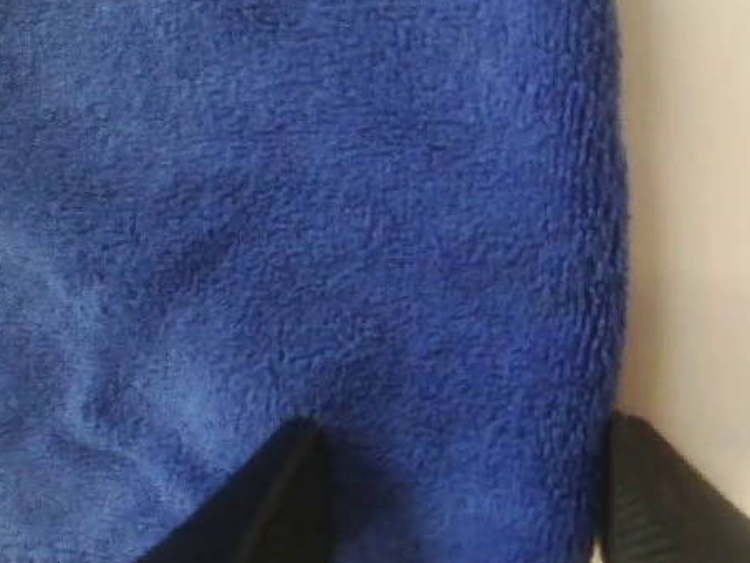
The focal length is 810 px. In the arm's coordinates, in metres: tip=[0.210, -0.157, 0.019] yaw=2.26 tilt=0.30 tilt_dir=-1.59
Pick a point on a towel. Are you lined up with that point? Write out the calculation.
Towel: pixel (259, 197)
Where the gripper would land: (463, 476)
Error right in the picture ≈ -0.032 m
Error up in the picture ≈ 0.040 m
Picture right, in the arm's axes = (cos(yaw), sin(yaw)) = (cos(2.26), sin(2.26)) = (-0.636, 0.772)
Picture up, in the arm's axes = (-sin(yaw), cos(yaw)) = (-0.772, -0.636)
Move = error right × picture right + error up × picture up = -0.032 × (-0.636, 0.772) + 0.040 × (-0.772, -0.636) = (-0.011, -0.050) m
Goal = tip + move = (0.210, -0.157) + (-0.011, -0.050) = (0.199, -0.207) m
Length of the move = √((-0.011)² + (-0.050)²) = 0.051 m
Lined up (within 0.02 m)? 0.051 ≥ 0.02, so no
